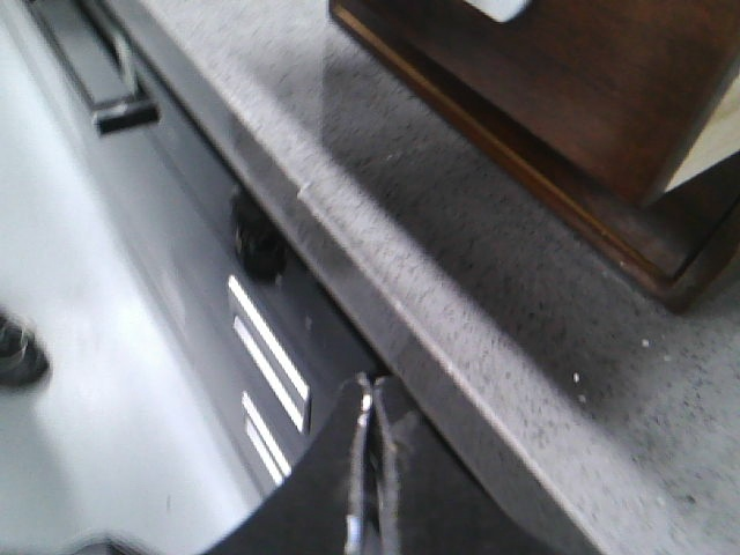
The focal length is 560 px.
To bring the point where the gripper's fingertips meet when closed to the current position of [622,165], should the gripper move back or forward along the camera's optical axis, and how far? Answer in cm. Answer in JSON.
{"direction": "forward", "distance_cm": 4.7}

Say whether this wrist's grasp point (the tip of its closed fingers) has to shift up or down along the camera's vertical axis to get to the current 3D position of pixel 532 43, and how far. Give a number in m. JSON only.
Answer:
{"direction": "up", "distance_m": 0.100}

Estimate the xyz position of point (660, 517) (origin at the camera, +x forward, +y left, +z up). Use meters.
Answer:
(0.218, -0.109, -0.096)

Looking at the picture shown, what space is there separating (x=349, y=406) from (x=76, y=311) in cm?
136.9

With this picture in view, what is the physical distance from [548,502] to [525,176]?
185 millimetres

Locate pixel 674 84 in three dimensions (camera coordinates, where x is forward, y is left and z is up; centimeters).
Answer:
(14.3, -7.5, 4.5)

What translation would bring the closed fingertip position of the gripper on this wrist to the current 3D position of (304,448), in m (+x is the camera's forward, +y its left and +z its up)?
(0.479, 0.074, -0.160)

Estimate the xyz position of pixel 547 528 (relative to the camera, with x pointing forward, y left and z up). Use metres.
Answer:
(0.231, -0.070, -0.107)

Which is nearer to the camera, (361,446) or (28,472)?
(361,446)

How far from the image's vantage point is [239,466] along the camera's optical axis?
42.29 inches

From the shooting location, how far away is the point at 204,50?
414 millimetres

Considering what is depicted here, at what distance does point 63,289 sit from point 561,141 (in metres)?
1.392

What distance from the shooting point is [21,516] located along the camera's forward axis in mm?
989

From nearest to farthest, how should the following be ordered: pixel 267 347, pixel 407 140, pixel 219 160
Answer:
1. pixel 407 140
2. pixel 219 160
3. pixel 267 347

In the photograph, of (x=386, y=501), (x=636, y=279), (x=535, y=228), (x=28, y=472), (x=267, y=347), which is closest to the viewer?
(x=386, y=501)

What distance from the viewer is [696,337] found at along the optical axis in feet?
0.915

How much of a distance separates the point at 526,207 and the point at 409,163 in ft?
0.248

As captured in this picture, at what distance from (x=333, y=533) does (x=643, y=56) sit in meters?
0.139

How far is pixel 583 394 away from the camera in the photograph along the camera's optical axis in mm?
251

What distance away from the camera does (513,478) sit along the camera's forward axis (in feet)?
0.786

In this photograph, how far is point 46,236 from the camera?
1.426 meters

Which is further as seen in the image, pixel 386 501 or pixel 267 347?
pixel 267 347

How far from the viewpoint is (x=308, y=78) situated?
1.327 ft

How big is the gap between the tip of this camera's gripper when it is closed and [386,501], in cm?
3.7

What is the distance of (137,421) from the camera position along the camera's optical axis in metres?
1.123

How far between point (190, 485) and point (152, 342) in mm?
338

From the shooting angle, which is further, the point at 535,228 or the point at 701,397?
the point at 535,228
